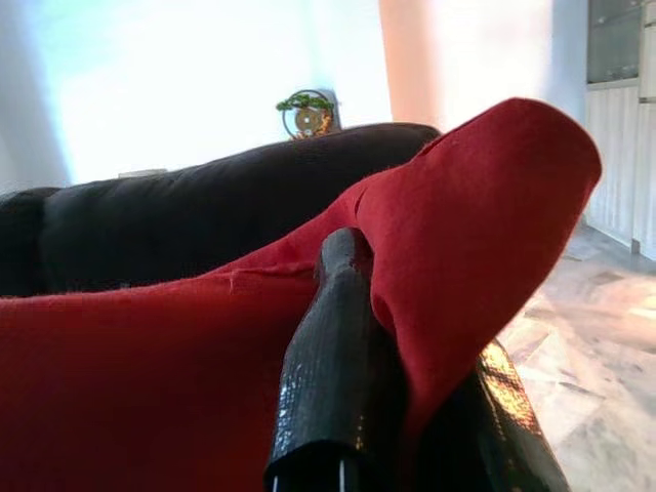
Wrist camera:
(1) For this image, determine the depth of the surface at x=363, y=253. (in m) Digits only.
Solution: 0.069
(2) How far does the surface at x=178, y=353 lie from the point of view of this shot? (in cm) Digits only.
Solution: 8.0
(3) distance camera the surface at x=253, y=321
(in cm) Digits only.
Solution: 8.6
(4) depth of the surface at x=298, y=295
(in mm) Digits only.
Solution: 93
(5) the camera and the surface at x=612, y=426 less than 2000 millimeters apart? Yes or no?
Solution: Yes.
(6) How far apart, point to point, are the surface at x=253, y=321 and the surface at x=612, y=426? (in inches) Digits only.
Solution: 49.1
